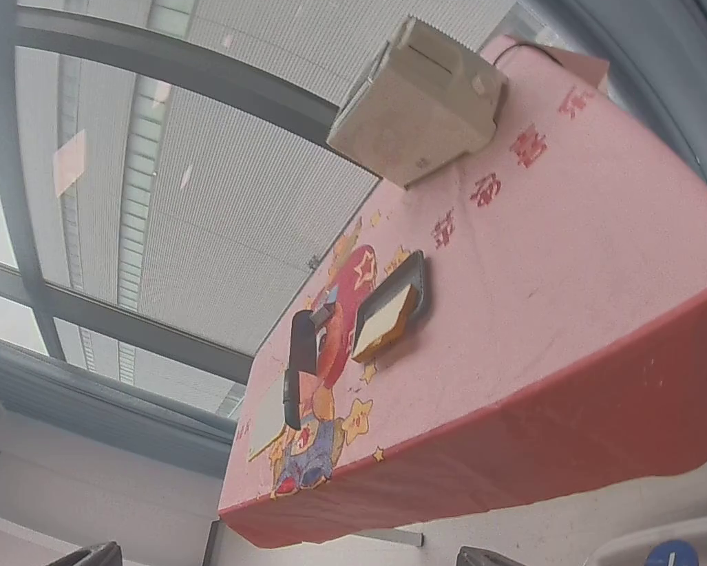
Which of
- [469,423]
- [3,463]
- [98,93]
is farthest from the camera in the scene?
[3,463]

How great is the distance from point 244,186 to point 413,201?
0.82 metres

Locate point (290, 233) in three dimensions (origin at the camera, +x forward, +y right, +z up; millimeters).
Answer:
(1374, -236, 192)

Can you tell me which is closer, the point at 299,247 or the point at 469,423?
the point at 469,423

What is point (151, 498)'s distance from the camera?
9.924 ft

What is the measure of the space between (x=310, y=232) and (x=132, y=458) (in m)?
3.56

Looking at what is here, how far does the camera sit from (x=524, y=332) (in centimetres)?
27.7

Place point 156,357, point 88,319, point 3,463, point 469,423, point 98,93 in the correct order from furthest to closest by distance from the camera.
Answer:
point 3,463, point 156,357, point 88,319, point 98,93, point 469,423

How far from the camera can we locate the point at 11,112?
2.970ft

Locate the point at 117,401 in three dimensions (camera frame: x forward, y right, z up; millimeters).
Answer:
(2061, -1648, -766)

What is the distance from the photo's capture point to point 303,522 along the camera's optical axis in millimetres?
724

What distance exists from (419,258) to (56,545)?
13.017 ft

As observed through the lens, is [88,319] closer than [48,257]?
No

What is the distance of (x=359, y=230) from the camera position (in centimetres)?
79.8

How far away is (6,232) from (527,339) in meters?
2.19

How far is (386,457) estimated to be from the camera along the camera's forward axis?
357 millimetres

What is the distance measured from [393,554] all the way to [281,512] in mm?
843

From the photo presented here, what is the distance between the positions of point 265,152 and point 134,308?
1.24 m

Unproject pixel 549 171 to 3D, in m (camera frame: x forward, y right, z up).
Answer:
(0.332, 0.186, 0.112)

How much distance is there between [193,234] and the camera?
4.565 ft

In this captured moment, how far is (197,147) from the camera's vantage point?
3.683 ft

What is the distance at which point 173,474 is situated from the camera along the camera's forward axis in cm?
329.9

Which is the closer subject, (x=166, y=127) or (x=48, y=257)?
(x=166, y=127)
